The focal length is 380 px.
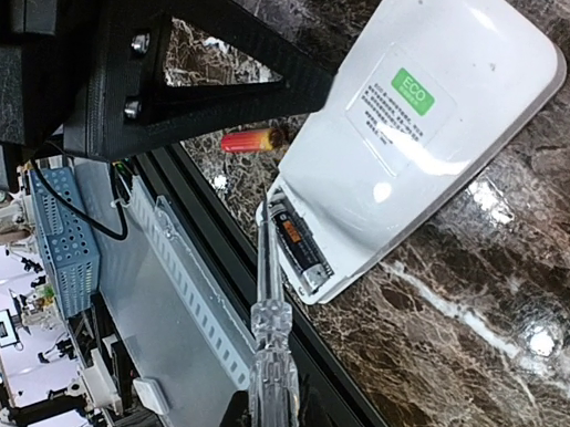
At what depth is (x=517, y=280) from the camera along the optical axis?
0.338ft

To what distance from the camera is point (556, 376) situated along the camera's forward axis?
0.095 metres

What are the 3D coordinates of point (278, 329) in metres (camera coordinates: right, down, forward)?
(-0.002, 0.031, 0.099)

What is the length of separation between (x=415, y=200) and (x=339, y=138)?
34 millimetres

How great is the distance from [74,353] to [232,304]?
332.1cm

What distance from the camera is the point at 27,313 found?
2.585 m

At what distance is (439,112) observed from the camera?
0.095m

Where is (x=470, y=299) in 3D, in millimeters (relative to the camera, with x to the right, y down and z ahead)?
(64, 29, 118)

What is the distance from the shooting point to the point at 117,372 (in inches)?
25.65

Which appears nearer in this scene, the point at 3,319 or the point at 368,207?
the point at 368,207

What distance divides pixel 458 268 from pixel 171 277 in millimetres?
260

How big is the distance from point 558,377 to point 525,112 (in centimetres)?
8.6

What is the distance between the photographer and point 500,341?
11.1 centimetres

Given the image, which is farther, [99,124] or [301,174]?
[301,174]

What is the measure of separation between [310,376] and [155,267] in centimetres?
20.6

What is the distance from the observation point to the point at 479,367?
0.118 meters

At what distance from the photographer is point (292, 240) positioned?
160 mm

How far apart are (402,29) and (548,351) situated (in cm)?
11.0

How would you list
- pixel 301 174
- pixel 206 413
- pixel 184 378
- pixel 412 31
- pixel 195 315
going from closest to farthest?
pixel 412 31 < pixel 301 174 < pixel 195 315 < pixel 206 413 < pixel 184 378

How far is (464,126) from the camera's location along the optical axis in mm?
90

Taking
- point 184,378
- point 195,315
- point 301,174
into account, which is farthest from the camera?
point 184,378

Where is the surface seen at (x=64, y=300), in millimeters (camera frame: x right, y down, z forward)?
(-412, 164, 617)

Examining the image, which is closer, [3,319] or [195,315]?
[195,315]
